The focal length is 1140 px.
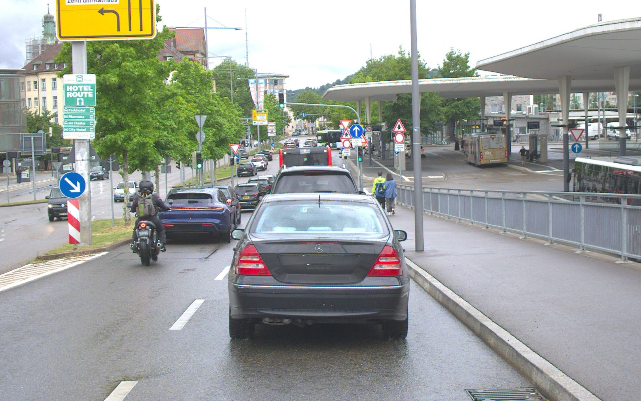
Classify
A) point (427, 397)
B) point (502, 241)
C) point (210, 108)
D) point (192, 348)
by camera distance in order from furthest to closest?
point (210, 108)
point (502, 241)
point (192, 348)
point (427, 397)

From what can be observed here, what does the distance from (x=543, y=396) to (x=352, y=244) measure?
7.86 feet

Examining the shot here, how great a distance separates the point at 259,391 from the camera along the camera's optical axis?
8.33 meters

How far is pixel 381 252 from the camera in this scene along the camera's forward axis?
9875 mm

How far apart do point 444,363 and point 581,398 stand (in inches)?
92.5

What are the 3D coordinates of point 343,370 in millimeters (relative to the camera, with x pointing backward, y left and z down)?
(-9490, -207, 1431)

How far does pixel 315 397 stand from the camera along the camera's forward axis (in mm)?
8119

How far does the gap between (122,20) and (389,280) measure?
717 inches

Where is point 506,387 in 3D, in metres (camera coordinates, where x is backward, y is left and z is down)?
(-8.38, -1.38, 1.39)

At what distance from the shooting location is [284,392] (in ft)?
27.4

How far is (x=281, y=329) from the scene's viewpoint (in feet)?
33.1

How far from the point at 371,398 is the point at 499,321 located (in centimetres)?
330

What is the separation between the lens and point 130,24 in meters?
26.7

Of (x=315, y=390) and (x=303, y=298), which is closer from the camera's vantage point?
(x=315, y=390)

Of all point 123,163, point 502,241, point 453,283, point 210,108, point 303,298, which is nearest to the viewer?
point 303,298

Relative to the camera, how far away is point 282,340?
10.4 meters

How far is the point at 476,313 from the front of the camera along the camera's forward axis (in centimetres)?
1190

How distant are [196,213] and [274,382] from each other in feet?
63.2

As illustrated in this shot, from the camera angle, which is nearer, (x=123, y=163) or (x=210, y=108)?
(x=123, y=163)

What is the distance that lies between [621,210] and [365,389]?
32.7 ft

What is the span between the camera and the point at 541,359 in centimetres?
892

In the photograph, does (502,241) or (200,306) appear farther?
(502,241)

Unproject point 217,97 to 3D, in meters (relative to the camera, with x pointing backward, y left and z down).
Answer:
(-65.85, 5.80, -5.66)
